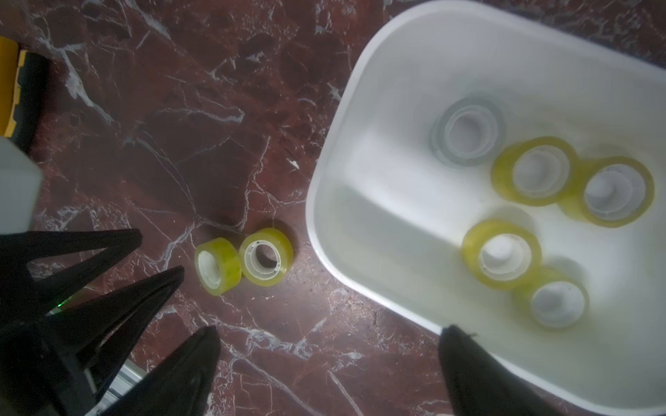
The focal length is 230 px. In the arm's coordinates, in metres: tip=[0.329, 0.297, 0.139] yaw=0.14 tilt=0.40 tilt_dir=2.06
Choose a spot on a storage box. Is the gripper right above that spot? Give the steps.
Storage box: at (346, 107)
Where the gripper would land: (341, 278)
Gap right in the picture ≈ 0.002 m
Gap up in the picture ≈ 0.101 m
Picture right, in the arm's axes = (cos(yaw), sin(yaw)) = (cos(0.14), sin(0.14)) = (0.990, 0.140)
Picture up, in the arm's axes = (-sin(yaw), cos(yaw)) = (-0.140, 0.990)
Move = gap right × picture right + gap up × picture up = 0.002 × (0.990, 0.140) + 0.101 × (-0.140, 0.990) = (-0.012, 0.100) m
New position = tip + move = (0.329, 0.297) + (-0.012, 0.100) = (0.317, 0.397) m
Length of the move = √((-0.012)² + 0.100²) = 0.101 m
Lined up (within 0.02 m)? 0.101 ≥ 0.02, so no
